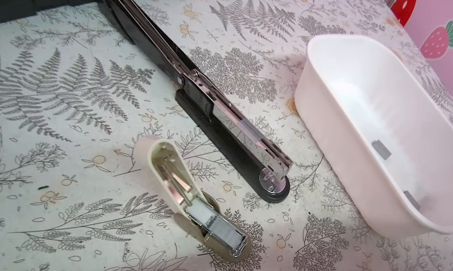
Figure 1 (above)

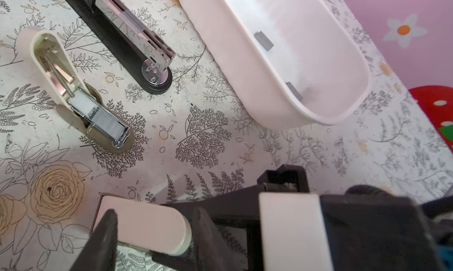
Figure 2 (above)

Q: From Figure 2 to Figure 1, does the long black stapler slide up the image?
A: no
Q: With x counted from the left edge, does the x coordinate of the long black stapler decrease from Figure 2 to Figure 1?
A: no
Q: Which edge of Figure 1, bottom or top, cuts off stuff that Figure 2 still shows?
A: bottom
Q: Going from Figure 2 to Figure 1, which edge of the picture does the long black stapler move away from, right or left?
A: left
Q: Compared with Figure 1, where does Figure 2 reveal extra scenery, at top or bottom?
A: bottom
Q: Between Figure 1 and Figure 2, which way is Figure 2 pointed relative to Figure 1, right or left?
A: right
